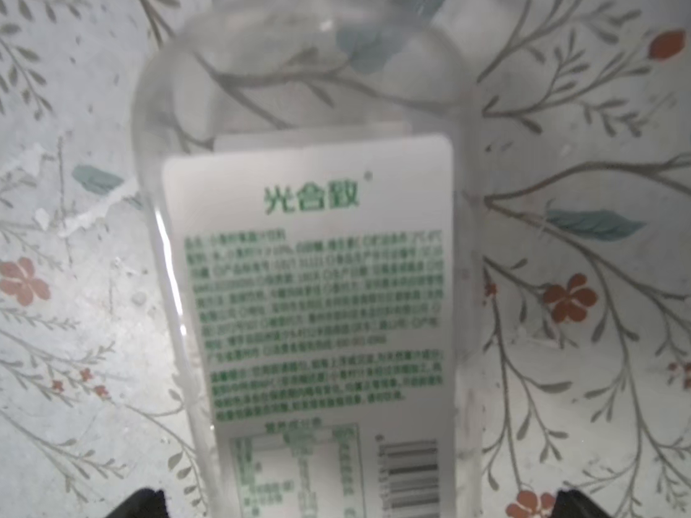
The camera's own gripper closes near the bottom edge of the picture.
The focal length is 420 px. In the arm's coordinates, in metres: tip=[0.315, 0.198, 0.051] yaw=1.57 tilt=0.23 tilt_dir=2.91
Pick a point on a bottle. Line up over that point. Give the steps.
Bottle: pixel (302, 120)
Spot straight below the gripper: (360, 410)
Offset right in the picture ~ -0.016 m
Offset up in the picture ~ 0.083 m
Picture right, in the arm's axes = (cos(yaw), sin(yaw)) = (cos(1.57), sin(1.57)) = (0.001, 1.000)
Picture up, in the arm's axes = (-sin(yaw), cos(yaw)) = (-1.000, 0.001)
Move = offset right * picture right + offset up * picture up = -0.016 * (0.001, 1.000) + 0.083 * (-1.000, 0.001) = (-0.083, -0.016) m
Target = tip + move = (0.315, 0.198) + (-0.083, -0.016) = (0.232, 0.182) m
Length of the move = sqrt((-0.083)**2 + (-0.016)**2) = 0.085 m
Lined up before the move (within 0.02 m)? 0.085 >= 0.02, so no
